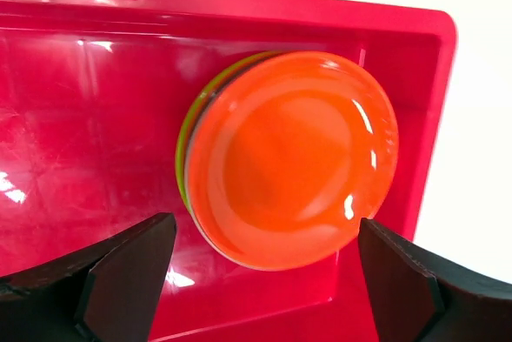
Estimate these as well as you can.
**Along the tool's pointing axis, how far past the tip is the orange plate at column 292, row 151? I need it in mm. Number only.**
77

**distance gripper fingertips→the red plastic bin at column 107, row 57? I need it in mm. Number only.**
148

